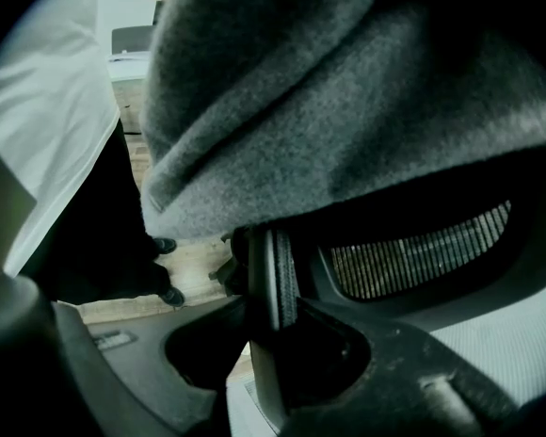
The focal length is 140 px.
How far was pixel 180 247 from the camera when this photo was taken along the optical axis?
37.59 inches

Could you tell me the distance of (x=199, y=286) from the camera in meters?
0.913

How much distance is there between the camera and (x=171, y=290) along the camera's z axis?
2.508 feet

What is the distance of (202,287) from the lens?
92.3 centimetres

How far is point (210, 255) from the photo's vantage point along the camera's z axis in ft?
3.399

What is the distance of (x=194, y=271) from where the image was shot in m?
0.938

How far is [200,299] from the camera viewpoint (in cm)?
88.2

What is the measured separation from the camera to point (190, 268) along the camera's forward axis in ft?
3.063
